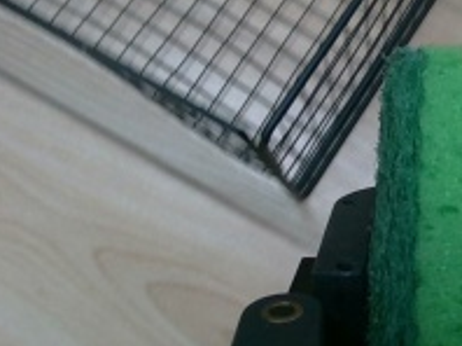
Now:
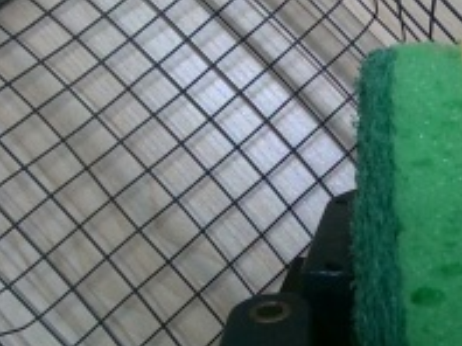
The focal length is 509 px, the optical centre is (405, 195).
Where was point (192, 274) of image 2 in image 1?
[178, 9]
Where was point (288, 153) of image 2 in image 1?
out of view
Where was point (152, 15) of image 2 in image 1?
out of view
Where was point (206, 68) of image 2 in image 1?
out of view
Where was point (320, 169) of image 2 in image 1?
out of view
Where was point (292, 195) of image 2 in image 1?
out of view
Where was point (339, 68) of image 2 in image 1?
out of view
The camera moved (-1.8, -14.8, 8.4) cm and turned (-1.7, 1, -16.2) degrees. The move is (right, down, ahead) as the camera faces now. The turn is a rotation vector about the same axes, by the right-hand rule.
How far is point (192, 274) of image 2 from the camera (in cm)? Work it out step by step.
In image 1: (178, 9)
Lens distortion: small
Corrected for the turn = (178, 9) rotated by (1.7, -1, 16.2) degrees = (229, -68)
Shift in y = -68 - 274 = -342 px
Pixels from centre = -68 - 195 = -263 px
Depth = (focal length × move down - pixels from centre × move ahead) / shift = (509 × (-14.8) - (-263) × 8.4) / (-342) = (-7533.2 - (-2209.2)) / (-342) = -5324 / (-342) = 15.6 cm
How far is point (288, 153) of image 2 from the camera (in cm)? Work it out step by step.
In image 1: out of view, so can't triangulate
Estimated depth ≈ 16.4 cm
